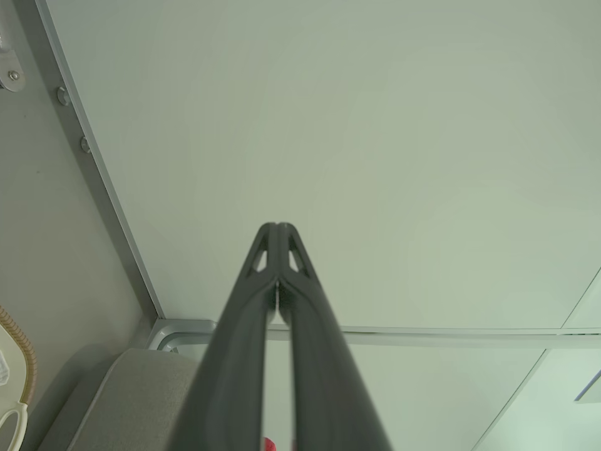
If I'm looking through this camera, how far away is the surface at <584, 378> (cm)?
95.6 cm
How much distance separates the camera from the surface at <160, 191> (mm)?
642 mm
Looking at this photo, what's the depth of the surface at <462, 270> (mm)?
734 mm
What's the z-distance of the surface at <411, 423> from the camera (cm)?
113.9 cm
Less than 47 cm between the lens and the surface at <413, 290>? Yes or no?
no
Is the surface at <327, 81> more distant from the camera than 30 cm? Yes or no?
yes
